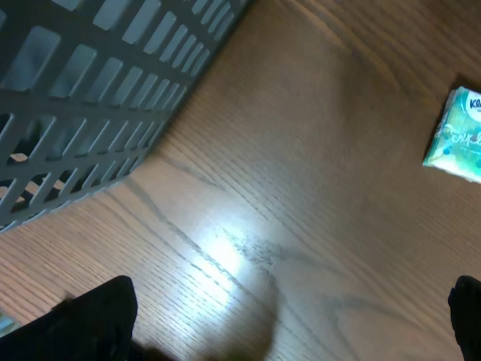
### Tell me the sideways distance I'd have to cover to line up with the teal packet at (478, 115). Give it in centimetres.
right by 16.4

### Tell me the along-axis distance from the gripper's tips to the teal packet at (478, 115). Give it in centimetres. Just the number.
20.7

